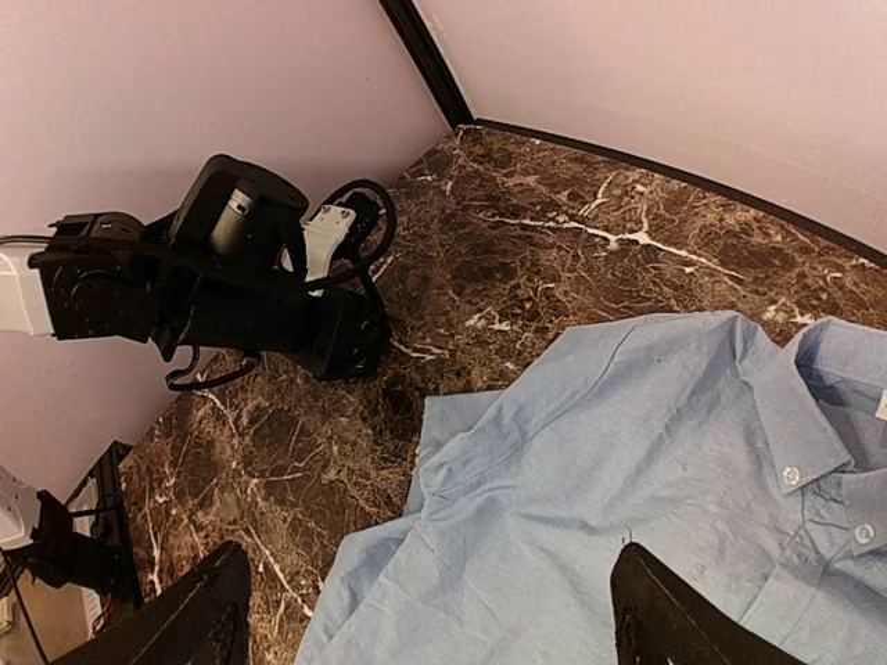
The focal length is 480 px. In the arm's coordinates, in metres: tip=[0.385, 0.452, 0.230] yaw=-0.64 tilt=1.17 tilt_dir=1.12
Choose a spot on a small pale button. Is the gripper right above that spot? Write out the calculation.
Small pale button: pixel (790, 474)
Spot straight below the gripper: (577, 617)
Error right in the picture: about 0.145 m
Error up in the picture: about 0.053 m
Picture right, in the arm's axes = (cos(yaw), sin(yaw)) = (cos(-0.64), sin(-0.64)) = (0.802, -0.597)
Picture up, in the arm's axes = (-sin(yaw), cos(yaw)) = (0.597, 0.802)
Move = error right * picture right + error up * picture up = 0.145 * (0.802, -0.597) + 0.053 * (0.597, 0.802) = (0.148, -0.044) m
Goal = tip + move = (0.385, 0.452) + (0.148, -0.044) = (0.533, 0.408) m
Length of the move = sqrt(0.148^2 + (-0.044)^2) = 0.154 m
Lined up (within 0.02 m)? 0.154 >= 0.02, so no
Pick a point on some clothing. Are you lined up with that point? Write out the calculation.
Clothing: pixel (695, 439)
Spot straight below the gripper: (577, 617)
Error right in the picture: about 0.092 m
Error up in the picture: about 0.096 m
Picture right, in the arm's axes = (cos(yaw), sin(yaw)) = (cos(-0.64), sin(-0.64)) = (0.802, -0.597)
Picture up, in the arm's axes = (-sin(yaw), cos(yaw)) = (0.597, 0.802)
Move = error right * picture right + error up * picture up = 0.092 * (0.802, -0.597) + 0.096 * (0.597, 0.802) = (0.131, 0.022) m
Goal = tip + move = (0.385, 0.452) + (0.131, 0.022) = (0.516, 0.474) m
Length of the move = sqrt(0.131^2 + 0.022^2) = 0.133 m
Lined up (within 0.02 m)? 0.133 >= 0.02, so no
